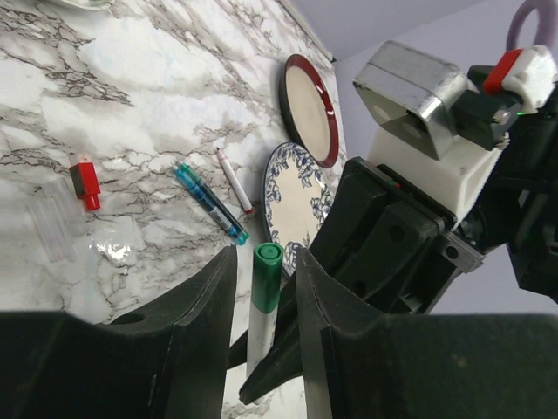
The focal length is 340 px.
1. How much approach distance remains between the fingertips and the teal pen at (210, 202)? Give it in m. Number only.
0.152
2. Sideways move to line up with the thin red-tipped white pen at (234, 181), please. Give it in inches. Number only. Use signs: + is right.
-1.9
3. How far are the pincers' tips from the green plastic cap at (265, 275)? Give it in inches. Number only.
0.6
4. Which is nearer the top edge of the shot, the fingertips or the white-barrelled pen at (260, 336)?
The fingertips.
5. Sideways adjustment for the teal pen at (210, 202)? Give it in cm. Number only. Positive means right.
-6.6
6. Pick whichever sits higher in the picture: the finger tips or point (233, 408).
The finger tips.
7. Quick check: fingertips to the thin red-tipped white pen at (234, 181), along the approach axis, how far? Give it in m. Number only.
0.200
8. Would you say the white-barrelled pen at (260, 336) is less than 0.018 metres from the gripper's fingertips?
No.
